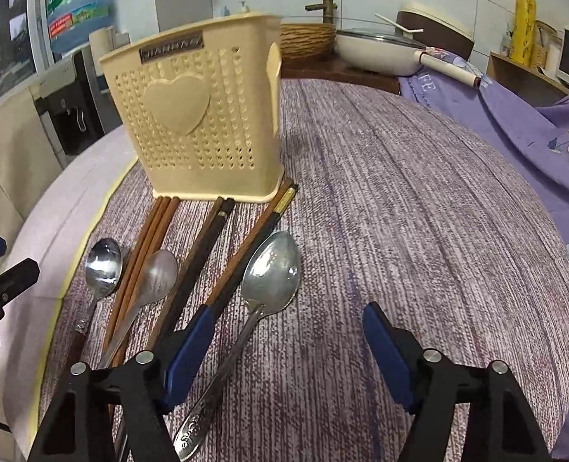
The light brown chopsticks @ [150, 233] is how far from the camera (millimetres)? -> About 197 mm.
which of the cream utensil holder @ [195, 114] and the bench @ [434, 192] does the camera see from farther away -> The bench.
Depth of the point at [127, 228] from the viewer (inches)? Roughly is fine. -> About 8 in.
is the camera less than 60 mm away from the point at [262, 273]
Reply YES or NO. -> NO.
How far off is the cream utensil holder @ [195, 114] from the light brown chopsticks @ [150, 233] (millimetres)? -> About 106 mm.
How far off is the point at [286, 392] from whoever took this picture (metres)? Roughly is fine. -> About 0.12 m.
